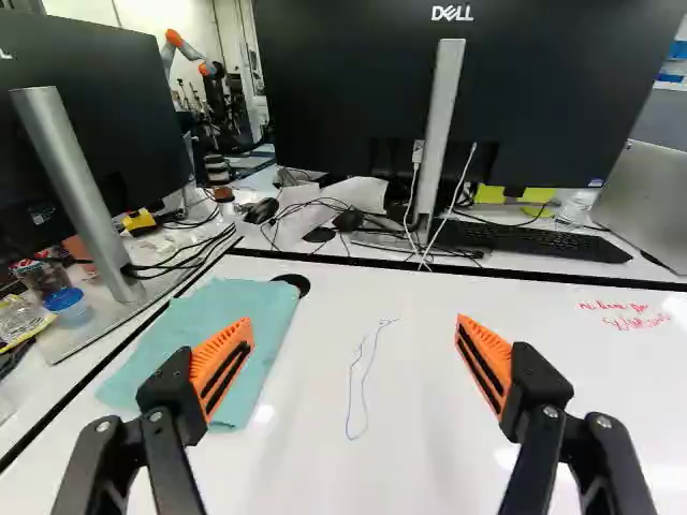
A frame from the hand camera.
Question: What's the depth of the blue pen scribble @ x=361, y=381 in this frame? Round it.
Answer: 34 cm

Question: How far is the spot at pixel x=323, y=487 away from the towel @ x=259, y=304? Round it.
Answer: 27 cm

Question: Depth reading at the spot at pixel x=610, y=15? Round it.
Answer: 40 cm

